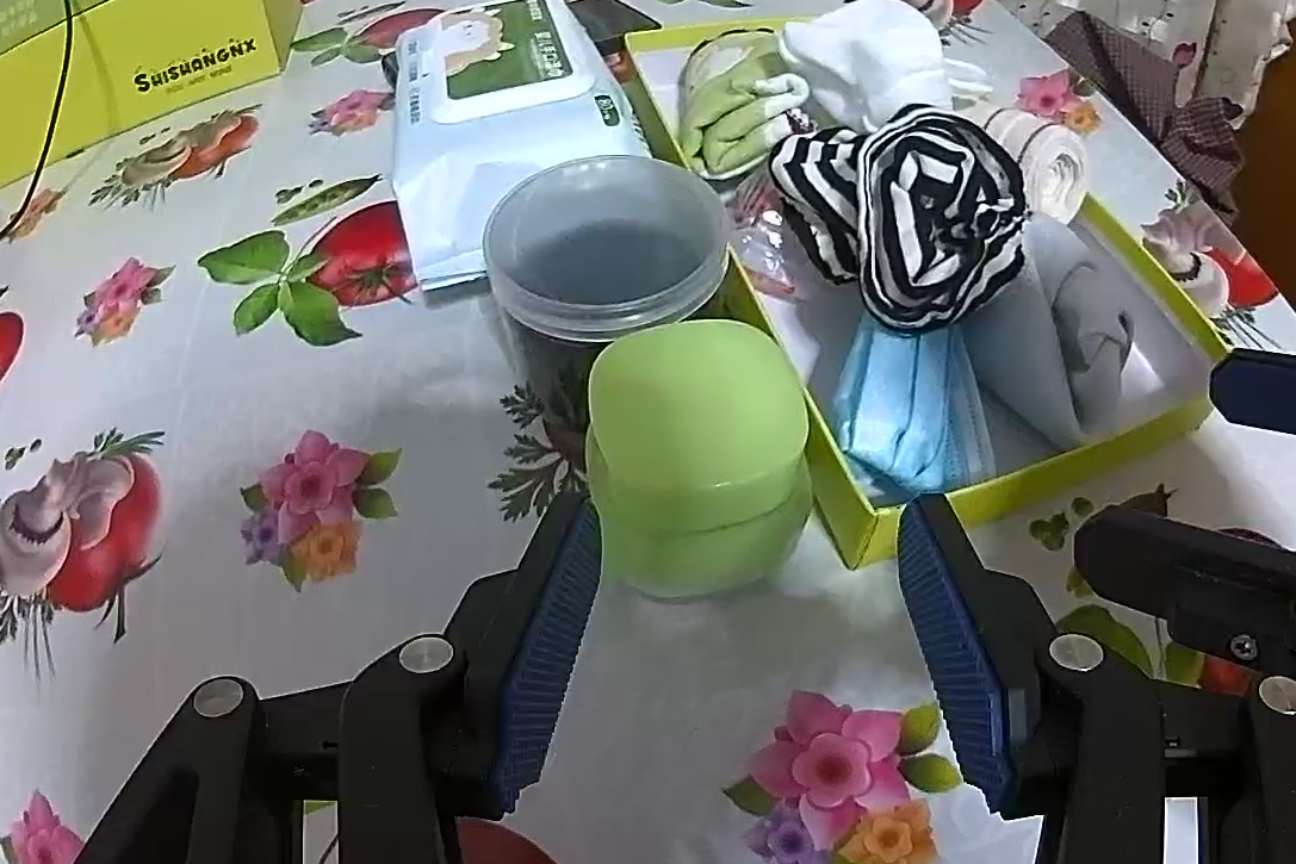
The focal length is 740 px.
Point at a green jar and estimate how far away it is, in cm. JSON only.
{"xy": [698, 410], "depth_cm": 15.9}
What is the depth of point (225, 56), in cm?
36.9
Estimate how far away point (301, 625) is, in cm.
17.0
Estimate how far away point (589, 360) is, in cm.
19.2
